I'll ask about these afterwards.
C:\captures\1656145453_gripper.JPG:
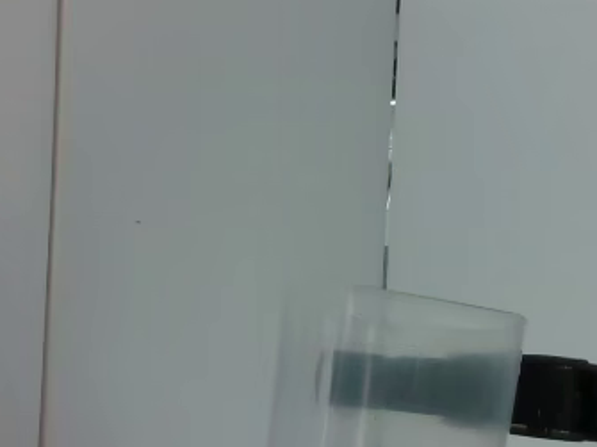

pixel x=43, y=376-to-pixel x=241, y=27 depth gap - 150mm.
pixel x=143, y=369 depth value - 712mm.
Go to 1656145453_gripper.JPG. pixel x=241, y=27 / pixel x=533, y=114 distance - 261mm.
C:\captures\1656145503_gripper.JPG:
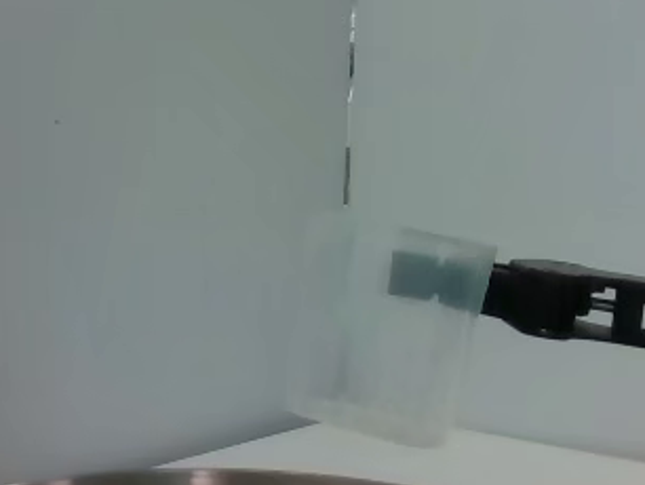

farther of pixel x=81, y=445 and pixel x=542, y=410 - Pixel x=542, y=410.
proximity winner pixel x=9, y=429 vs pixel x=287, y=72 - Pixel x=9, y=429.
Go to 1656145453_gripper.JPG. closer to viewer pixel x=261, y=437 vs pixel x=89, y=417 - Pixel x=89, y=417.
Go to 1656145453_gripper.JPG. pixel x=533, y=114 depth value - 898mm.
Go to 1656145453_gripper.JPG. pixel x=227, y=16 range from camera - 776mm.
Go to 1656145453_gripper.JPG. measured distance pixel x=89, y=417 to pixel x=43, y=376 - 49mm.
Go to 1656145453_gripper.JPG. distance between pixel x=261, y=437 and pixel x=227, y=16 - 312mm.
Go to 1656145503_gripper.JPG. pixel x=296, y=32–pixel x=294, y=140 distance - 76mm.
